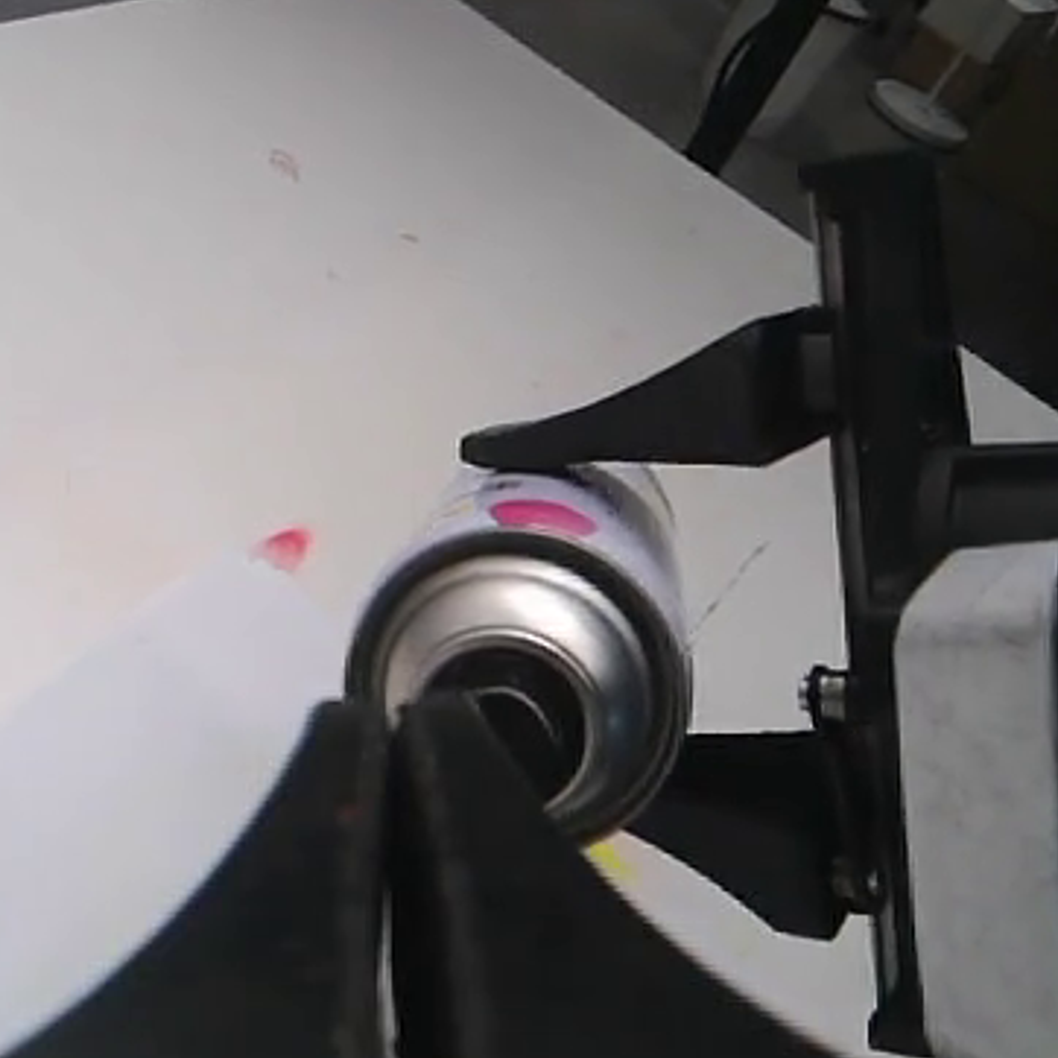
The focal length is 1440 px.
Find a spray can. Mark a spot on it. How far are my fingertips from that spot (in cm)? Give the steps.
Where the fingertips would meet: at (399, 859), depth ≈ 12.0 cm
Spray can: at (533, 600), depth ≈ 25.1 cm
Ahead = object depth - fingertip depth = 25.1 - 12.0 = 13.1 cm
Right of the fingertips ≈ 2.5 cm
Down from the fingertips ≈ -1.0 cm
Distance = √(ahead² + right² + down²) = √(13.1² + 2.5² + (-1.0)²) = 13.4 cm
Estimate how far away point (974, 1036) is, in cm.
19.9
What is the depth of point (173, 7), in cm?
80.2
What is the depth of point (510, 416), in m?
0.623
